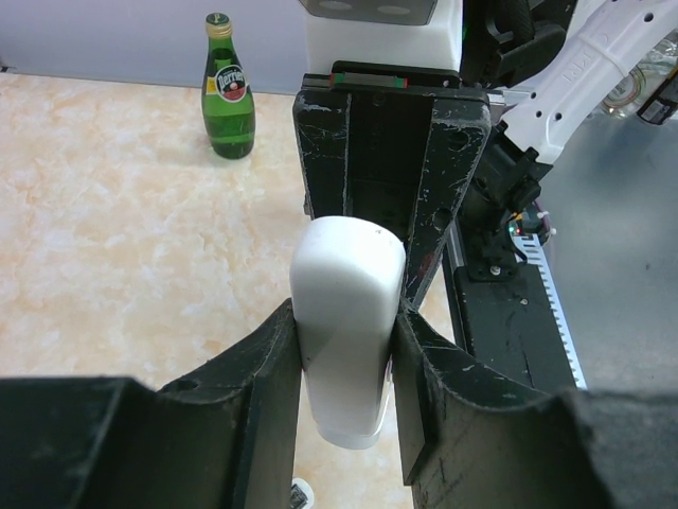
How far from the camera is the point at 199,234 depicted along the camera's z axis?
0.521m

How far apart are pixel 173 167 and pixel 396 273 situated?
21.50 inches

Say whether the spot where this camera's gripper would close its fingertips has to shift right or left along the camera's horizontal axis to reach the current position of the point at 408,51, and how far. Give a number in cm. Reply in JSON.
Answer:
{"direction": "right", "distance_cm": 2.2}

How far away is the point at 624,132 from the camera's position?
736mm

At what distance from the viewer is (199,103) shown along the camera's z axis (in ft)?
2.117

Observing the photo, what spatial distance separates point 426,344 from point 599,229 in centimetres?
62.1

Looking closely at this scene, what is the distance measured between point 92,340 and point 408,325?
437 millimetres

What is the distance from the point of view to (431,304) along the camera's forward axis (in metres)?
0.509

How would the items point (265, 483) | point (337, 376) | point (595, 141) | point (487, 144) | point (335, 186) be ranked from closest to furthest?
1. point (265, 483)
2. point (337, 376)
3. point (335, 186)
4. point (487, 144)
5. point (595, 141)

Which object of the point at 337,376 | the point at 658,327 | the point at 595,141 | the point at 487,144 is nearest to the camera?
the point at 337,376

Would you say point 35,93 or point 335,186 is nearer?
point 335,186

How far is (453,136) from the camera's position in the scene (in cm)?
14.8

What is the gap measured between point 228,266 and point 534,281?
15.37 inches

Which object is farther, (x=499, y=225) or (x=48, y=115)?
(x=48, y=115)

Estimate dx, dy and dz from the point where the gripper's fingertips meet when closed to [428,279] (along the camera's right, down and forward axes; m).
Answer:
(0.039, -0.008, 0.046)

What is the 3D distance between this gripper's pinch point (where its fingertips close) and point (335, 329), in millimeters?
33

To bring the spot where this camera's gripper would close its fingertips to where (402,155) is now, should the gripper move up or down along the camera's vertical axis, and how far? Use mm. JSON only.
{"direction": "up", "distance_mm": 60}

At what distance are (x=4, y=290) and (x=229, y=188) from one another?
0.278 metres

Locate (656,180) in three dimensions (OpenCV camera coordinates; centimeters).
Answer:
(51.5, -12.3, 67.6)

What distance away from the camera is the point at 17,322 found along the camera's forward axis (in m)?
0.436

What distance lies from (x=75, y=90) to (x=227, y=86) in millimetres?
305

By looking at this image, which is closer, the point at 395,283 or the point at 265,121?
the point at 395,283

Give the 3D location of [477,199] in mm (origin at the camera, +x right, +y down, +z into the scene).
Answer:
(167, -69, 519)

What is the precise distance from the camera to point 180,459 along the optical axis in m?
0.051

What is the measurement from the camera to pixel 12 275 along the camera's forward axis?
462 mm

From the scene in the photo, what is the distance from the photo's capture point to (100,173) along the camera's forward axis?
55.2 centimetres

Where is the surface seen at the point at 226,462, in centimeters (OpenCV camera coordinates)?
(-1.8, 3.1, 6.1)
